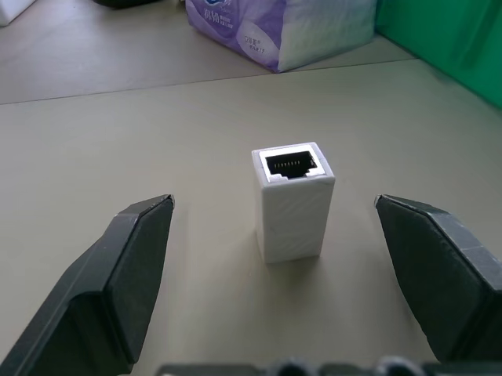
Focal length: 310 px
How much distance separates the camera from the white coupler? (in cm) 8.7 cm
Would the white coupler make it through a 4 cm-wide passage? yes
